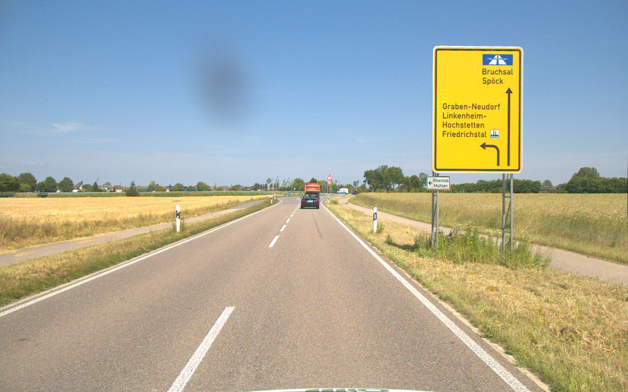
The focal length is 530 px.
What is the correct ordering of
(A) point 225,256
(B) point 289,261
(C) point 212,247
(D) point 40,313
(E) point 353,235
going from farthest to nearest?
(E) point 353,235
(C) point 212,247
(A) point 225,256
(B) point 289,261
(D) point 40,313

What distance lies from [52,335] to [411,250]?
1000cm

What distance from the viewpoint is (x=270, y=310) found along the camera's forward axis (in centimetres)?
687

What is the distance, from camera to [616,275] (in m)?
11.9

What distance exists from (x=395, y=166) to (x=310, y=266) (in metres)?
3.67

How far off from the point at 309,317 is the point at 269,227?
17.2m

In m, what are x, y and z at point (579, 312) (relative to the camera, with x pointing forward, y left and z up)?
(7.22, -3.55, -1.56)

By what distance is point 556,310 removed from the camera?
7263mm

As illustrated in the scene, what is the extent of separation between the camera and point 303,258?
12.6 m

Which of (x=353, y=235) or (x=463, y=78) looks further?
(x=353, y=235)

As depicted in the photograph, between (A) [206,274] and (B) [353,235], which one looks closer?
(A) [206,274]

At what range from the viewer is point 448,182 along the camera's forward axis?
1329cm

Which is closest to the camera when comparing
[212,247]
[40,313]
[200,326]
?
[200,326]

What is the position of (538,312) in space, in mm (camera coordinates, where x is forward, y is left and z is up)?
(6914, -2878, -1499)

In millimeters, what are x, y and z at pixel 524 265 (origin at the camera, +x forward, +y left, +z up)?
(12644, -4912, -1651)

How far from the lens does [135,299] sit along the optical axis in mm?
7737

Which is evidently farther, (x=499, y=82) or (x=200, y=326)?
(x=499, y=82)

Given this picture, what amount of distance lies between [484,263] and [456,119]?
11.3ft

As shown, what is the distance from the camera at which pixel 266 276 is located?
32.1ft

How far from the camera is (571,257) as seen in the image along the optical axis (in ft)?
50.4

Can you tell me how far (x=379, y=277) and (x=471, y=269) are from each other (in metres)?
2.41

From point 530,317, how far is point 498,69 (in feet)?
26.8

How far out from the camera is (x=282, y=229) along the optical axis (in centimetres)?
2247
